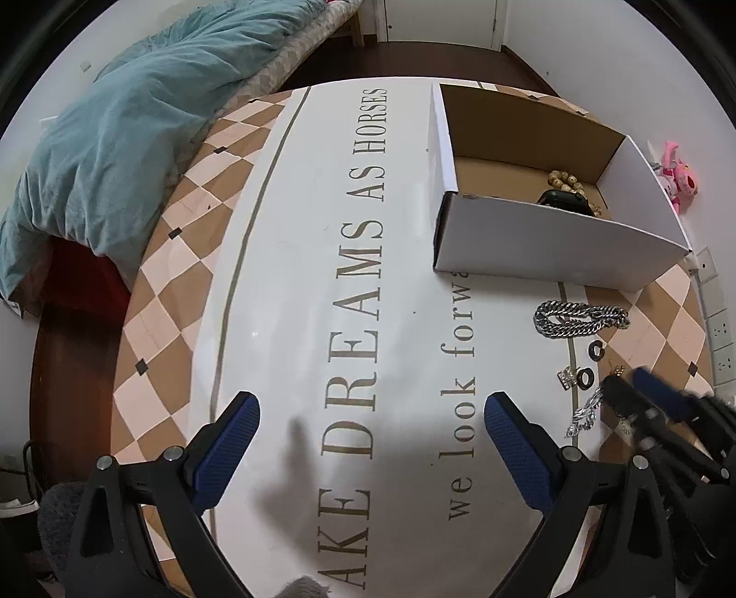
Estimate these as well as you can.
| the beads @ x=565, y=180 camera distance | 0.188 m |
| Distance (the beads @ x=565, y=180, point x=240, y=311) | 0.288 m |
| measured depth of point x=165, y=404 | 0.156 m |
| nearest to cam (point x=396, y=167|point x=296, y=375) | point x=296, y=375 |
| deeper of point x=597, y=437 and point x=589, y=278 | point x=589, y=278 |
